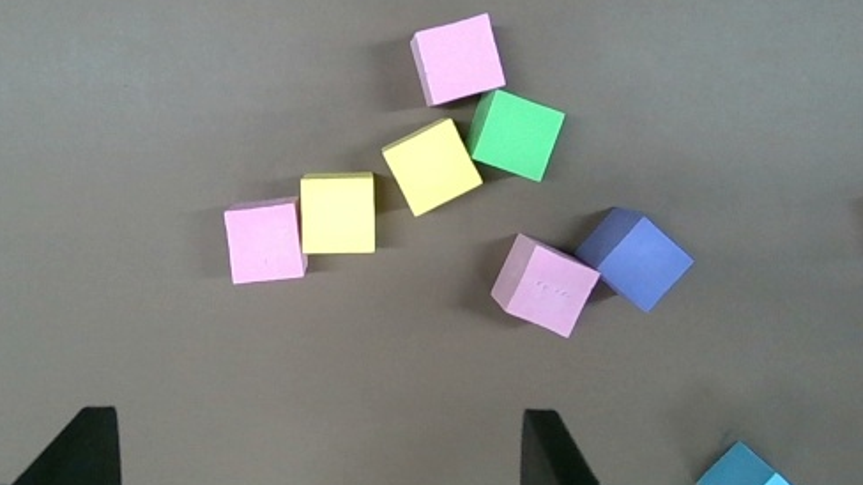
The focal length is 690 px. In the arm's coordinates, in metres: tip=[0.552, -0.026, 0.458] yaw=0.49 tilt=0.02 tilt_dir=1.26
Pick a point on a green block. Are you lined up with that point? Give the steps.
Green block: pixel (517, 130)
Spot straight below the gripper: (343, 230)
Offset right in the image: about 0.143 m
Offset up in the image: about 0.080 m
Image right, in the arm's axes = (cos(yaw), sin(yaw)) = (cos(0.49), sin(0.49)) = (0.882, 0.471)
Image up, in the arm's axes = (-sin(yaw), cos(yaw)) = (-0.471, 0.882)
Move = offset right * image right + offset up * image up = 0.143 * (0.882, 0.471) + 0.080 * (-0.471, 0.882) = (0.088, 0.138) m
New position = tip + move = (0.552, -0.026) + (0.088, 0.138) = (0.640, 0.112) m
Length of the move = sqrt(0.088^2 + 0.138^2) = 0.164 m
Lined up (within 0.02 m)? 0.164 >= 0.02, so no
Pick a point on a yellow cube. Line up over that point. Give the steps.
Yellow cube: pixel (430, 163)
Spot straight below the gripper: (343, 230)
Offset right in the image: about 0.073 m
Offset up in the image: about 0.053 m
Image right, in the arm's axes = (cos(yaw), sin(yaw)) = (cos(0.49), sin(0.49)) = (0.882, 0.471)
Image up, in the arm's axes = (-sin(yaw), cos(yaw)) = (-0.471, 0.882)
Move = offset right * image right + offset up * image up = 0.073 * (0.882, 0.471) + 0.053 * (-0.471, 0.882) = (0.039, 0.081) m
New position = tip + move = (0.552, -0.026) + (0.039, 0.081) = (0.591, 0.055) m
Length of the move = sqrt(0.039^2 + 0.081^2) = 0.090 m
Lined up before the move (within 0.02 m)? 0.090 >= 0.02, so no
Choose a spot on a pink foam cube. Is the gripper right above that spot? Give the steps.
Pink foam cube: pixel (264, 245)
Spot straight below the gripper: (343, 230)
Offset right in the image: about -0.066 m
Offset up in the image: about -0.010 m
Image right, in the arm's axes = (cos(yaw), sin(yaw)) = (cos(0.49), sin(0.49)) = (0.882, 0.471)
Image up, in the arm's axes = (-sin(yaw), cos(yaw)) = (-0.471, 0.882)
Move = offset right * image right + offset up * image up = -0.066 * (0.882, 0.471) + (-0.010) * (-0.471, 0.882) = (-0.054, -0.040) m
New position = tip + move = (0.552, -0.026) + (-0.054, -0.040) = (0.498, -0.066) m
Length of the move = sqrt((-0.054)^2 + (-0.040)^2) = 0.067 m
Lined up (within 0.02 m)? 0.067 >= 0.02, so no
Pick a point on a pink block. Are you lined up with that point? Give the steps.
Pink block: pixel (457, 53)
Spot straight below the gripper: (343, 230)
Offset right in the image: about 0.095 m
Offset up in the image: about 0.141 m
Image right, in the arm's axes = (cos(yaw), sin(yaw)) = (cos(0.49), sin(0.49)) = (0.882, 0.471)
Image up, in the arm's axes = (-sin(yaw), cos(yaw)) = (-0.471, 0.882)
Move = offset right * image right + offset up * image up = 0.095 * (0.882, 0.471) + 0.141 * (-0.471, 0.882) = (0.017, 0.169) m
New position = tip + move = (0.552, -0.026) + (0.017, 0.169) = (0.569, 0.143) m
Length of the move = sqrt(0.017^2 + 0.169^2) = 0.170 m
Lined up (within 0.02 m)? 0.170 >= 0.02, so no
